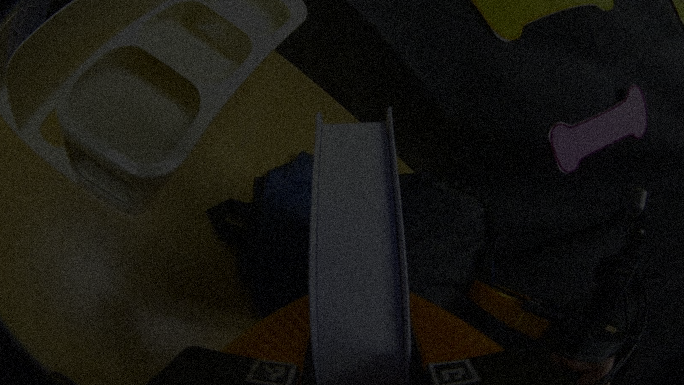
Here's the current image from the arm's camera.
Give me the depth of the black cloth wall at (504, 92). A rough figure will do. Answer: approx. 41 cm
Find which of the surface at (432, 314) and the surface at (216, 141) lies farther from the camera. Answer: the surface at (216, 141)
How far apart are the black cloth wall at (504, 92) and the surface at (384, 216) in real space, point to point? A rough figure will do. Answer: approx. 47 cm
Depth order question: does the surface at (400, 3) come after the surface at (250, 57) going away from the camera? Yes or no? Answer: yes
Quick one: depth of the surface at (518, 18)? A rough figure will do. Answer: approx. 28 cm
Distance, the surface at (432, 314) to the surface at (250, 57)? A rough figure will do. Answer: approx. 25 cm
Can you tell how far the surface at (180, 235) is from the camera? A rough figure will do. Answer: approx. 24 cm
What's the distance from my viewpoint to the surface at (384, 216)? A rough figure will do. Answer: approx. 12 cm
